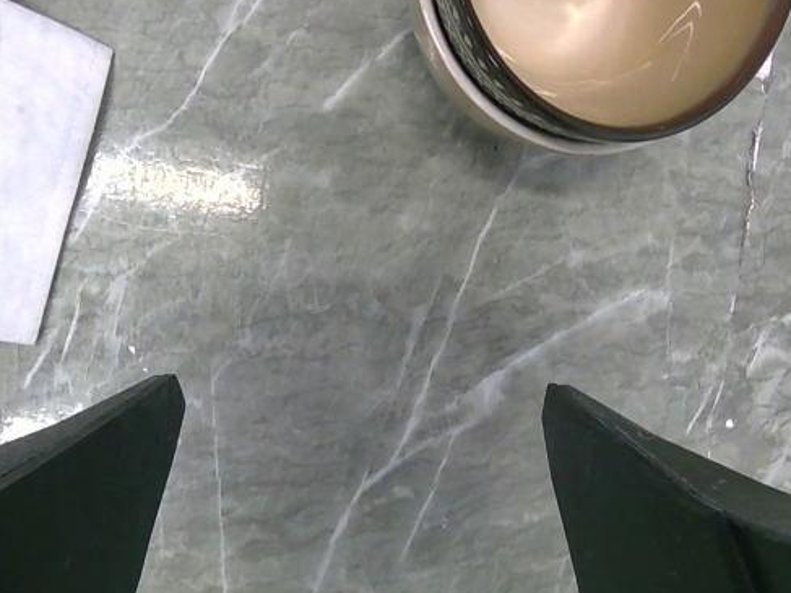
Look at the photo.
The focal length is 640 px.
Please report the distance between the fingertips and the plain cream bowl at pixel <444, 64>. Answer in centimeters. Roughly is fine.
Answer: 11 centimeters
